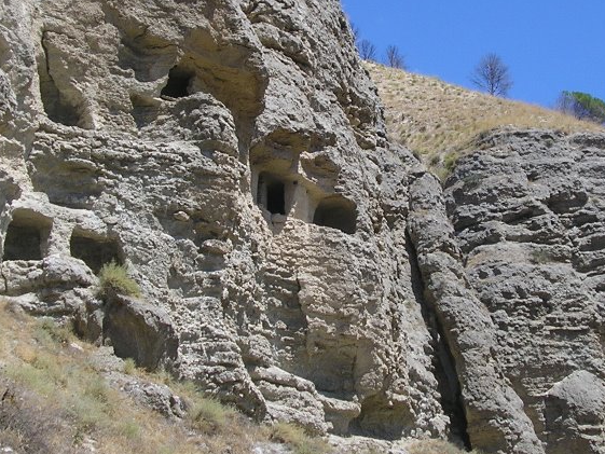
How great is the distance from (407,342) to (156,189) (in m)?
7.67

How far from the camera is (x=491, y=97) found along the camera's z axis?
37.9m

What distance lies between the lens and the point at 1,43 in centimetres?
1299

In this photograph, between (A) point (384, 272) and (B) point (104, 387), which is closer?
(B) point (104, 387)

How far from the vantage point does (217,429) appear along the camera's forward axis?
1294cm

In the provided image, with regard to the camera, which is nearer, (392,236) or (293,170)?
(293,170)

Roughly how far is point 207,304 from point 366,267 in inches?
179

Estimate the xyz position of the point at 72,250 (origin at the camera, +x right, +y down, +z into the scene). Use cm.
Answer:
(-305, 31, 1427)

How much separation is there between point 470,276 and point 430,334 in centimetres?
240

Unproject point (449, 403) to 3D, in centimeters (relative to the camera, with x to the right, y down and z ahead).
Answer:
(299, 359, 2185)

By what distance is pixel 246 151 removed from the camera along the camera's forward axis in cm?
1718

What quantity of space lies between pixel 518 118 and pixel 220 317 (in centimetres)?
1853

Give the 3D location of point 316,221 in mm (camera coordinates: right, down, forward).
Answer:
(262, -103, 19759)

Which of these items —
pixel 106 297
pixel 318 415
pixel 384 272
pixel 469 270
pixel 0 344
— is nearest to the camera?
pixel 0 344

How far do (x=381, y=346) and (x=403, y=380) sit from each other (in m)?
1.30

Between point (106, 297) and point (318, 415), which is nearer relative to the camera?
point (106, 297)

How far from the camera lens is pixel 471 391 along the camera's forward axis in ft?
70.4

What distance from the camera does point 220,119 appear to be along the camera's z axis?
15.6 meters

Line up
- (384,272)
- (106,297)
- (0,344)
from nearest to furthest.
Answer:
(0,344) < (106,297) < (384,272)

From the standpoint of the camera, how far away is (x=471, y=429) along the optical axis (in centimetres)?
2124

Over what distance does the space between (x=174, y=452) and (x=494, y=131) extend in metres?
18.7

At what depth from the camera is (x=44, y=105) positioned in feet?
50.1

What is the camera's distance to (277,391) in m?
16.0
